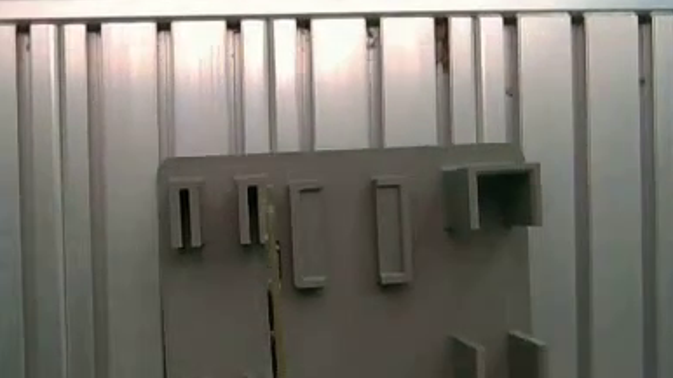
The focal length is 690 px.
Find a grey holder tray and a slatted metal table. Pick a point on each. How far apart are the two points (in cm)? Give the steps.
Grey holder tray: at (346, 352), depth ≈ 38.7 cm
Slatted metal table: at (4, 316), depth ≈ 39.0 cm
Offset across the image ≈ 19.4 cm
Depth offset = 39.0 - 38.7 = 0.3 cm
Total distance = sqrt(offset across the image^2 + depth offset^2) = sqrt(19.4^2 + 0.3^2) = 19.4 cm
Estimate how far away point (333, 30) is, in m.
0.393
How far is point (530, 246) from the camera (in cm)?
39.5
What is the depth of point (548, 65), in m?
0.396
